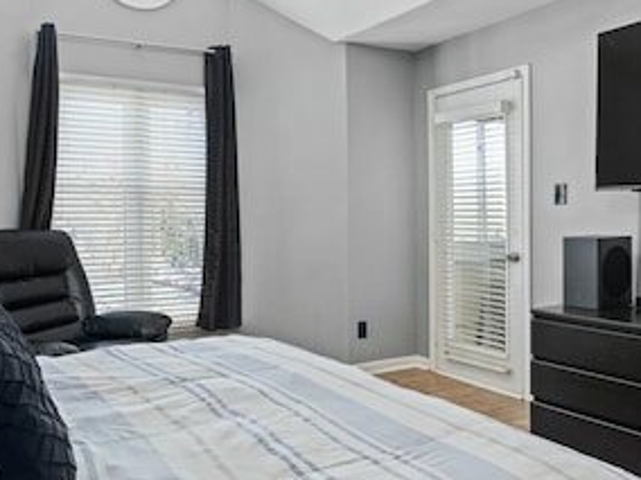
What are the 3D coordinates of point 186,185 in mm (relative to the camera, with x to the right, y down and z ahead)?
(-939, -373, 4448)

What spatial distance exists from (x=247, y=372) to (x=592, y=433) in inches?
73.9

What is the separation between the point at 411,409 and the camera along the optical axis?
1725mm

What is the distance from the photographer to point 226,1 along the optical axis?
179 inches

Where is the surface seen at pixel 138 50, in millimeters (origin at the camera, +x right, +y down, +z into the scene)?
(-1206, -1246, 4221)

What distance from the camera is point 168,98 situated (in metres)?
4.35

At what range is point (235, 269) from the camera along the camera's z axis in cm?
436

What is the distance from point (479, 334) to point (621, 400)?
1.54m

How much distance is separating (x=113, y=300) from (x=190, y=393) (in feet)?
8.34

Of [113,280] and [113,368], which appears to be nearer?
[113,368]

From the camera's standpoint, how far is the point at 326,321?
4.66 metres

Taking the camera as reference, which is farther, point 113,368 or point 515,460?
point 113,368

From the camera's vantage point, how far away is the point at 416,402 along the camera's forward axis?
180cm

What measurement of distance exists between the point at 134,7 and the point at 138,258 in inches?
64.3

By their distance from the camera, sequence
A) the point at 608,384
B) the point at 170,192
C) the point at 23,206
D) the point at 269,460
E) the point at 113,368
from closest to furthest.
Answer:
the point at 269,460
the point at 113,368
the point at 608,384
the point at 23,206
the point at 170,192

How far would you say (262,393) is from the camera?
1.85 meters

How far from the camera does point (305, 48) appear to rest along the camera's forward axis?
465cm

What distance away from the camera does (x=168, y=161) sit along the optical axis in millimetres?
4369

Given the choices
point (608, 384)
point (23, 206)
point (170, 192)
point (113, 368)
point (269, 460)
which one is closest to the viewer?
point (269, 460)

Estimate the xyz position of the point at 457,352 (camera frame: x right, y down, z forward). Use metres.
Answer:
(0.94, 0.80, 4.69)

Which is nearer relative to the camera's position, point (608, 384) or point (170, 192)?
point (608, 384)

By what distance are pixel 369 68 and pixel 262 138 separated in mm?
922

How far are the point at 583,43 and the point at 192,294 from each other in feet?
9.39
